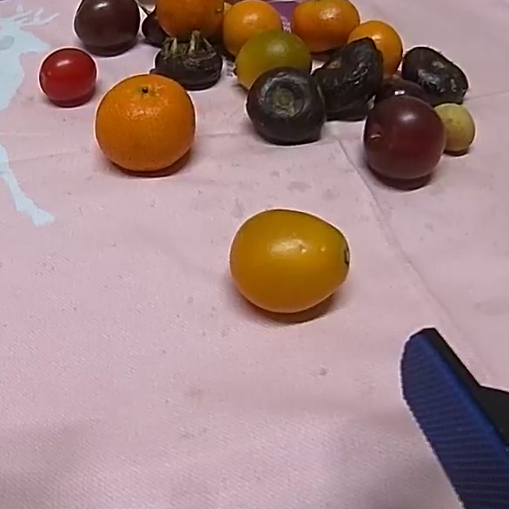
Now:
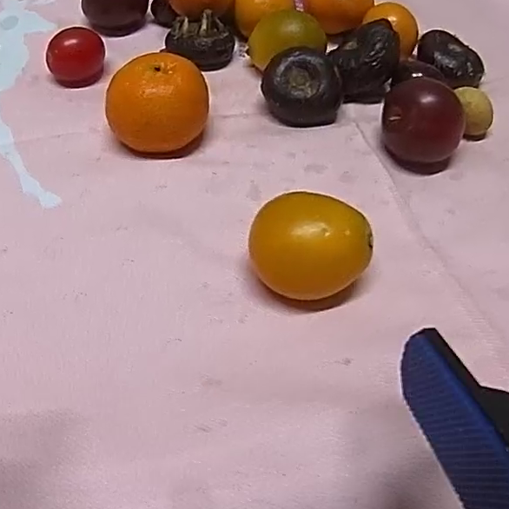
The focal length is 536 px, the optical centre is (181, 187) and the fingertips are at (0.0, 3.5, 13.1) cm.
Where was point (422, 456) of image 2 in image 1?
[411, 461]
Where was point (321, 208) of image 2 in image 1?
[300, 225]
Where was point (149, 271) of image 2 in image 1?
[137, 286]
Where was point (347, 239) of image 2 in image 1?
[324, 256]
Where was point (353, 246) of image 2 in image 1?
[330, 262]
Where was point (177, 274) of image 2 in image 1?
[164, 288]
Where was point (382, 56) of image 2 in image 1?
[365, 75]
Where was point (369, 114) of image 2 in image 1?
[352, 131]
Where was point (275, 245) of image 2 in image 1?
[255, 261]
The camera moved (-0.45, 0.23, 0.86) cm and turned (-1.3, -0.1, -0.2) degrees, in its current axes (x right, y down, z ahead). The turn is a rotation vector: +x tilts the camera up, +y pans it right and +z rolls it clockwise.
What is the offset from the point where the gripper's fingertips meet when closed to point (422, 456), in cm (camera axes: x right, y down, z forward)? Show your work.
Same point in image 1: (411, 461)
Lens distortion: too large to triangulate
Depth by eye ≈ 13.2 cm
Right of the camera ≈ 7.1 cm
Down from the camera ≈ 7.9 cm
From the fingertips = (right, down, depth) − fingertips = (7.1, 7.9, 13.2) − (0.0, 3.5, 13.1) = (7.1, 4.4, 0.1) cm
Would closing now pinch that exact spot? no
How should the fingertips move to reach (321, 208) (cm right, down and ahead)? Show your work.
Same point in image 1: (300, 225)
Lens distortion: small
Without the rotation = (300, 225) rotated by (1.3, 0.1, 0.2) degrees = (301, 213)
Parallax in x = 301 − 321 = -20 px
Pixels from centre = 301 − 181 = 120 px
Depth = (focal length × move right − pixels from centre × move ahead) ÷ parallax = (536 × (-0.45) − 120 × 0.86) ÷ (-20) = (-241.2 − 103.2) ÷ (-20) = -344.4 ÷ (-20) = 17.2 cm
Right of the camera = (x − centre x) × depth ÷ focal length = (321 − 181) × 17.2 ÷ 536 = 4.5 cm
Down from the camera = (y − centre y) × depth ÷ focal length = (208 − 187) × 17.2 ÷ 536 = 0.7 cm
From the fingertips = (right, down, depth) − fingertips = (4.5, 0.7, 17.2) − (0.0, 3.5, 13.1) = (4.5, -2.8, 4.1) cm
Would closing now pinch that exact spot? no
